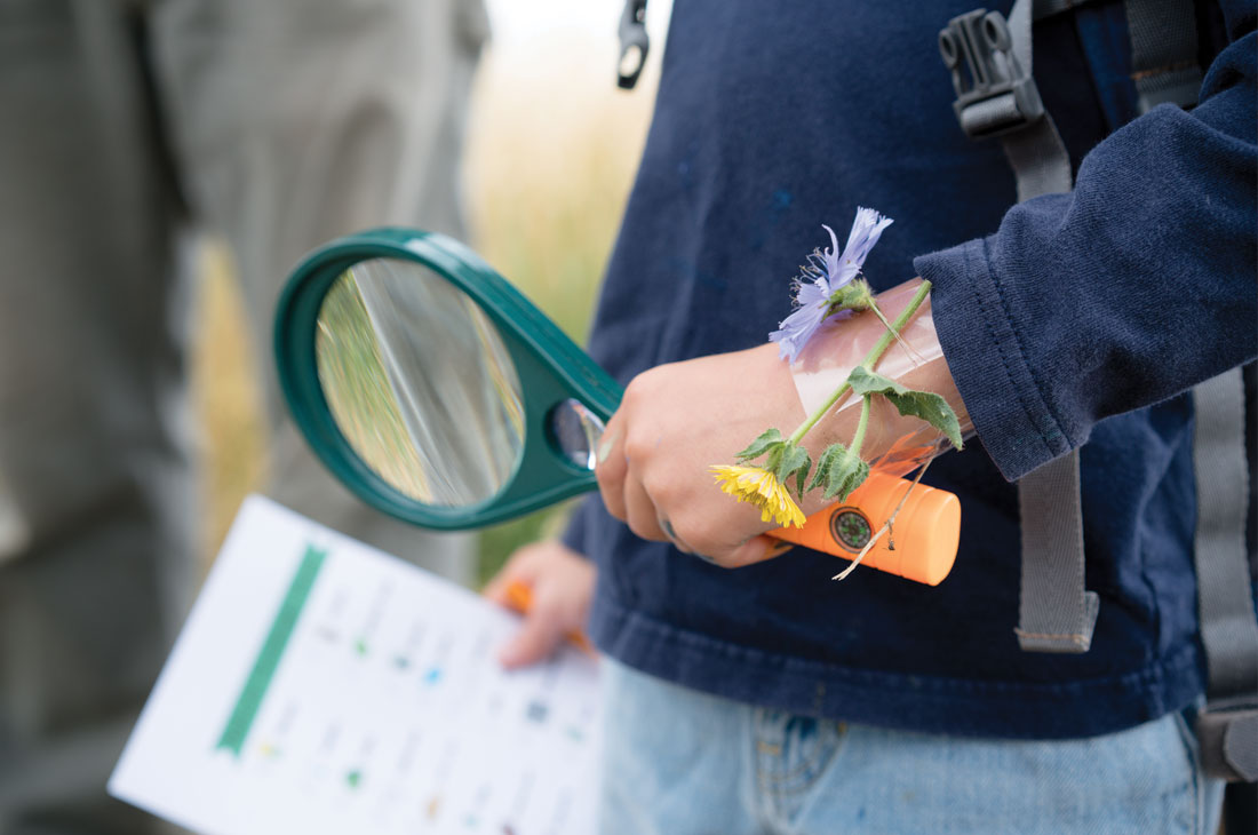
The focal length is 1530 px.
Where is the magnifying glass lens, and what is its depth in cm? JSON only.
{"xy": [420, 383], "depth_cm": 46.7}
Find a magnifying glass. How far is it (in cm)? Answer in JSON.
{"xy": [495, 399], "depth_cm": 45.9}
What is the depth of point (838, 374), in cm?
34.6
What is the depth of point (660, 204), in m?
0.447
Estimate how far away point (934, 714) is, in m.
0.405
